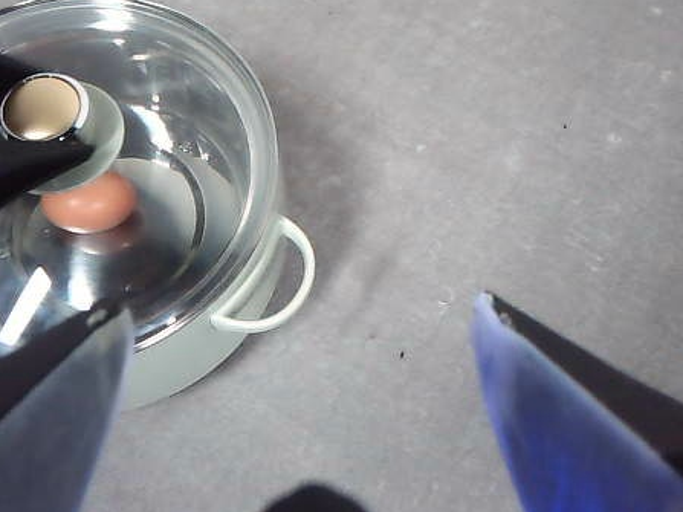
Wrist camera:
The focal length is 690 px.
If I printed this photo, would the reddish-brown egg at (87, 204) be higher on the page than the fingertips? Yes
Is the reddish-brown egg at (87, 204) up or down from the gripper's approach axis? down
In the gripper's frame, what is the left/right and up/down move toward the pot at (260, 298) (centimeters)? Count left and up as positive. [+2.6, -15.3]
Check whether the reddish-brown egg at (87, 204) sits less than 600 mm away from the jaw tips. Yes
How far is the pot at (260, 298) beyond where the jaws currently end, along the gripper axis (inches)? 10.0
